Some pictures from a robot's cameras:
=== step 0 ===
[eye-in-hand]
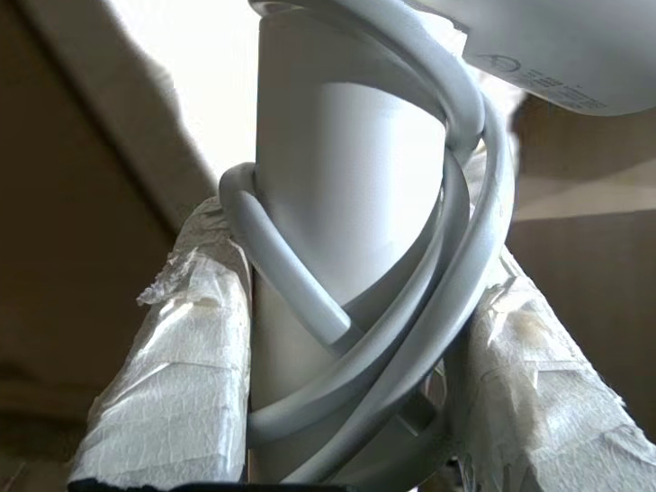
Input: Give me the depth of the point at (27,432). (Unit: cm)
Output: That's 61.4 cm.
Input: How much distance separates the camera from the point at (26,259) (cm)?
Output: Roughly 40.2 cm.
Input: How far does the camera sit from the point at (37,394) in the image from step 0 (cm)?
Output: I'd estimate 57.1 cm.
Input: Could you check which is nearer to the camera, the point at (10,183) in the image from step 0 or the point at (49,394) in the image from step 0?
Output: The point at (10,183) in the image from step 0 is closest.
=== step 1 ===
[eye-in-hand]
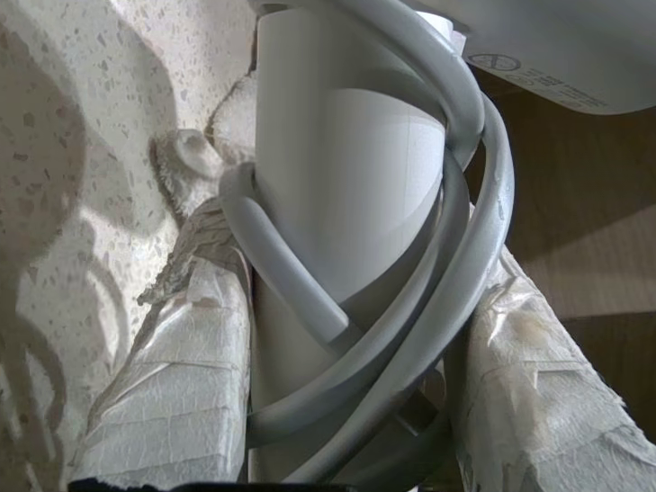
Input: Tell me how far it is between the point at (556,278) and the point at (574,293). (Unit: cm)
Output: Around 1.2 cm.
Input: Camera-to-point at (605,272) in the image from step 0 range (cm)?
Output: 48.6 cm.
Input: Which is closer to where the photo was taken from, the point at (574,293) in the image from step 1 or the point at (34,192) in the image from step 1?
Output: Closer: the point at (34,192) in the image from step 1
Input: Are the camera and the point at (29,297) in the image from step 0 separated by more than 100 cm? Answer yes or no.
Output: No
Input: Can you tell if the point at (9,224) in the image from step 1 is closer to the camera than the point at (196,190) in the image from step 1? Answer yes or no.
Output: Yes
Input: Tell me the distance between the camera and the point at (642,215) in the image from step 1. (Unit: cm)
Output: The depth is 30.4 cm.
